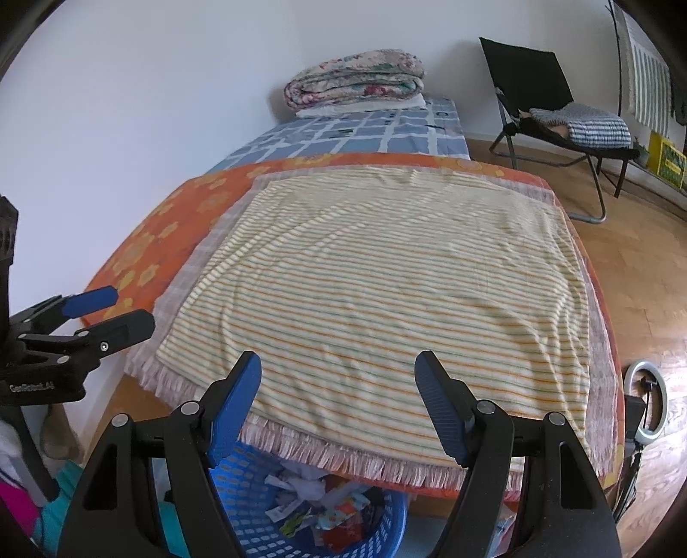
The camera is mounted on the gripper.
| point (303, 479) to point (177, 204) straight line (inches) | 31.1 |
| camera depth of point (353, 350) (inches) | 9.9 |
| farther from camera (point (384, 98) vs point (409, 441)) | point (384, 98) |
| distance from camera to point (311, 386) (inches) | 9.2 |
